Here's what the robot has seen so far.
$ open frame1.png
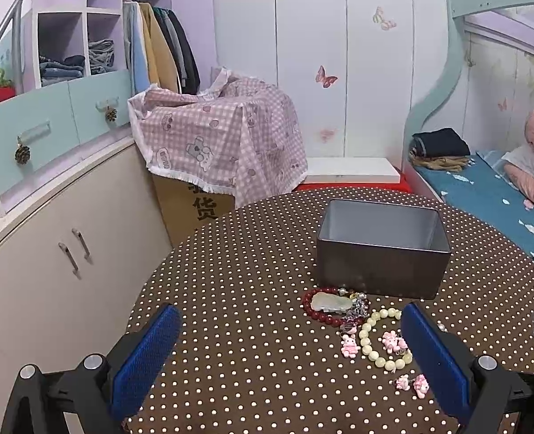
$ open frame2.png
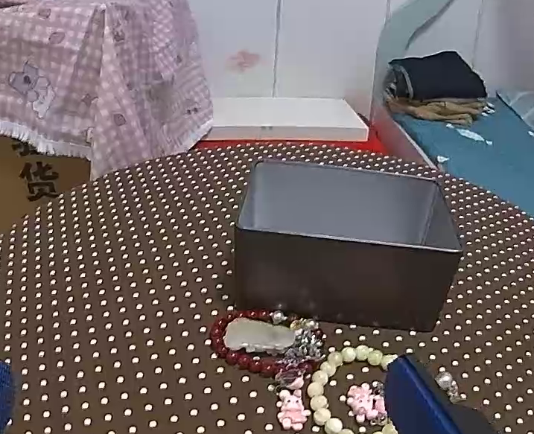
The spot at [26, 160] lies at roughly 95.9 centimetres from the camera.
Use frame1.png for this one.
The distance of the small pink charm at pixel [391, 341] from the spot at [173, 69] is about 138.5 centimetres.
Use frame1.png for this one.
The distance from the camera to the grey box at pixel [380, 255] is 25.7 centimetres.
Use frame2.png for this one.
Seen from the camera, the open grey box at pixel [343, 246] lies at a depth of 27.2 centimetres.
